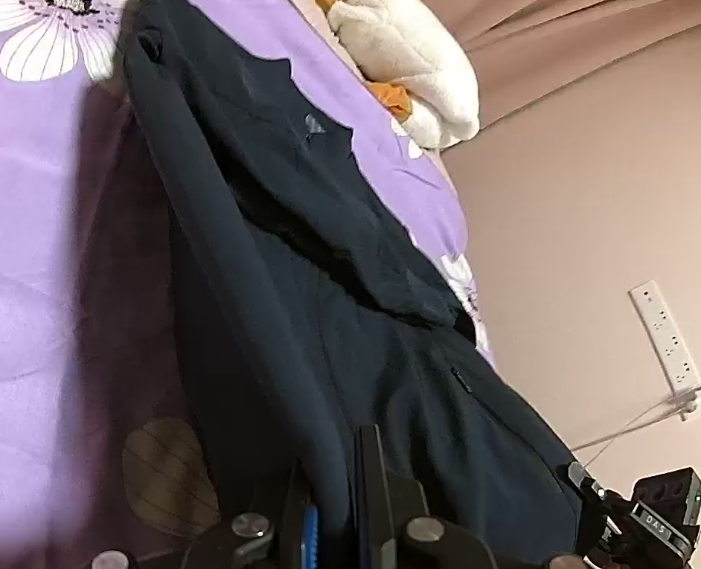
For the spot at pixel (47, 440) and the spot at pixel (133, 379), whose distance to the camera is larger?
=> the spot at pixel (133, 379)
For the spot at pixel (151, 207) and the spot at pixel (538, 369), whose distance to the camera is larger?
=> the spot at pixel (538, 369)
Taking depth into account, what's the distance between the spot at pixel (538, 369) and the spot at pixel (133, 379)? Report lengths in cm.
=> ~127 centimeters
What distance separates the spot at pixel (552, 152) from the spot at pixel (583, 129)? Report lengths in cm.
=> ~17 centimeters
camera to the spot at pixel (552, 152) distance pls
Report lengths in cm.
=> ~156 centimeters
From where this photo was taken, how far away is the spot at pixel (583, 129)? Report lengths in cm.
=> ~152 centimeters
